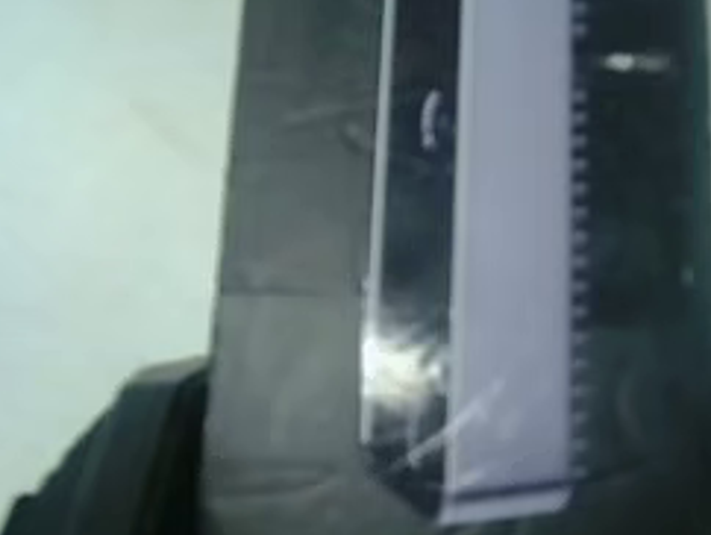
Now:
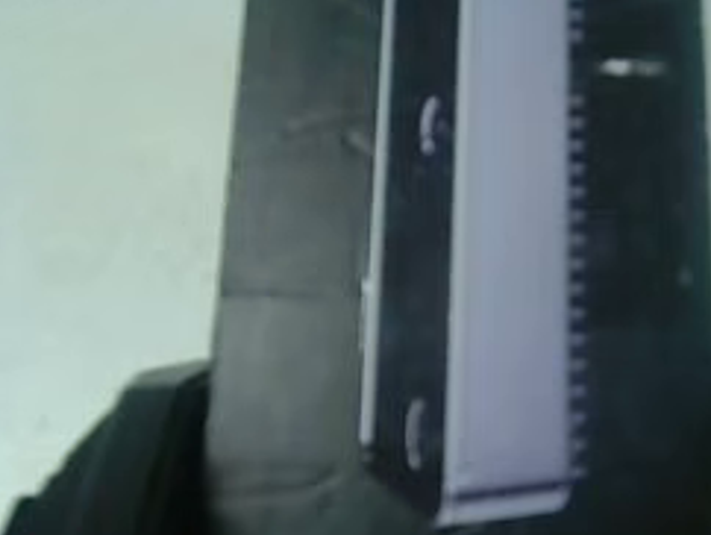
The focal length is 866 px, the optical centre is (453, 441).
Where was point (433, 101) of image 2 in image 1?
moved
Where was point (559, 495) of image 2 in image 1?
moved
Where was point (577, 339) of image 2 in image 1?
moved
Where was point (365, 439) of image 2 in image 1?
moved
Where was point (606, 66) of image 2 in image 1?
moved
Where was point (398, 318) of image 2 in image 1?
moved
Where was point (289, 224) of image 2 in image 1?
moved
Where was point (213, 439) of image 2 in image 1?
on the gripper
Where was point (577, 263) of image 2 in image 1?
moved
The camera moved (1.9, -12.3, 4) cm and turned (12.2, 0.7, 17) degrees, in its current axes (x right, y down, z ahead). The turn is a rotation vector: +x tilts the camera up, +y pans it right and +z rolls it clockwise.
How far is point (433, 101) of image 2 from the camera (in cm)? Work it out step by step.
In image 1: it moved, so can't triangulate
Estimated depth ~ 9.6 cm
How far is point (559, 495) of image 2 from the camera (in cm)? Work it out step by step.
In image 1: it moved, so can't triangulate
Estimated depth ~ 8.8 cm
